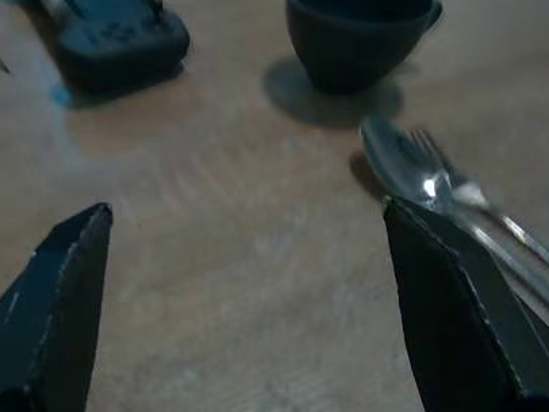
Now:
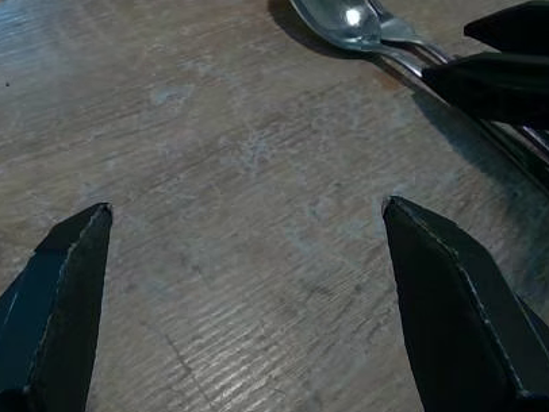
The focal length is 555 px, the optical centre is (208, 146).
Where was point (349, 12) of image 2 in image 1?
[424, 177]
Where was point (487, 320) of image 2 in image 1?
on the gripper
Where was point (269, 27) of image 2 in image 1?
[356, 182]
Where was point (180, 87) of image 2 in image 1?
[280, 237]
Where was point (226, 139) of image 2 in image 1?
[319, 289]
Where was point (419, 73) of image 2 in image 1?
[487, 236]
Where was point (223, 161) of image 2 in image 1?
[316, 310]
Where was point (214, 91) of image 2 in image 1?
[308, 242]
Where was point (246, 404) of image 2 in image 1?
out of view
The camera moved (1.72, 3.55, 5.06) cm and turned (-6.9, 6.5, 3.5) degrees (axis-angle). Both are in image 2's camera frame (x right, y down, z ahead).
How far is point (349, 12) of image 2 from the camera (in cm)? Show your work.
Match in image 1: (424, 177)
Lens distortion: small
Without the rotation = (424, 177) rotated by (6.9, -6.5, -3.5) degrees = (354, 99)
Parallax in y = 99 - 12 = 87 px
Pixels from centre = 99 - 146 = -47 px
Depth = (focal length * move down - pixels from centre * move ahead) / parallax = (555 * 3.55 - (-47) * 5.06) / 87 = (1970.25 - (-237.82)) / 87 = 2208.07 / 87 = 25.4 cm
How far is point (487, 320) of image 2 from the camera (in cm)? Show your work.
Match in image 1: it moves with the camera, so can't triangulate
Estimated depth: about 7.3 cm
